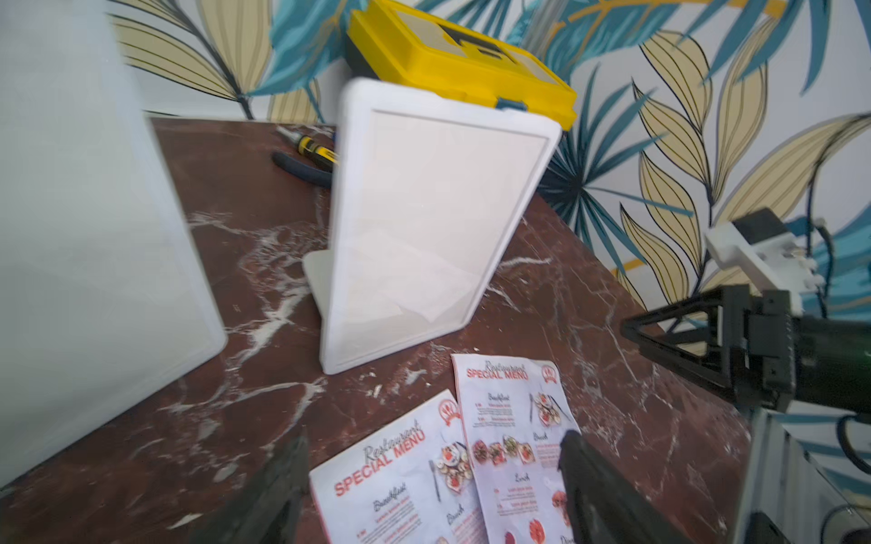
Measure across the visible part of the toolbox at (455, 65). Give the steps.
Actual size ~ 36.7 cm
Endpoints: (349, 25), (574, 111)
Size in pixels = sqrt((574 - 349)**2 + (111 - 25)**2) = 241 px
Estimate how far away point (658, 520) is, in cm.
6.2
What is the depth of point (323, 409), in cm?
25.6
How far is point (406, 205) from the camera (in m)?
0.197
